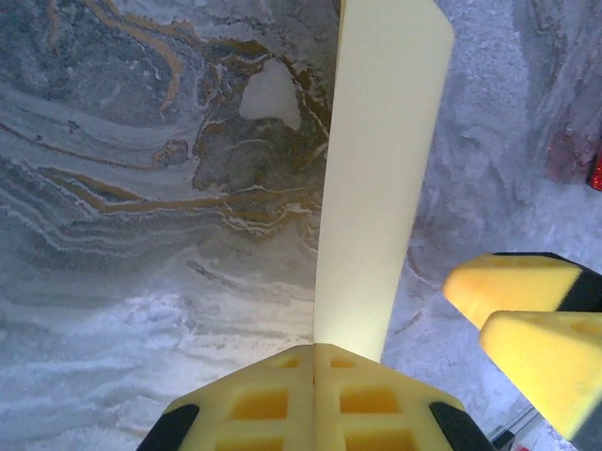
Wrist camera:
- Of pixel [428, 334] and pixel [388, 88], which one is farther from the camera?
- pixel [428, 334]
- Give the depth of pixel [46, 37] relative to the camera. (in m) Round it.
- about 0.07 m
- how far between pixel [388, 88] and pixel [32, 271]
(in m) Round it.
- about 0.12 m
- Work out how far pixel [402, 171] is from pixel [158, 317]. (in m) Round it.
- about 0.11 m
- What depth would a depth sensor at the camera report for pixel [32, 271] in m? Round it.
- about 0.08 m
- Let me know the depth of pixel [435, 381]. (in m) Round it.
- about 0.26 m
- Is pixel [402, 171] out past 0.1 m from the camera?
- yep
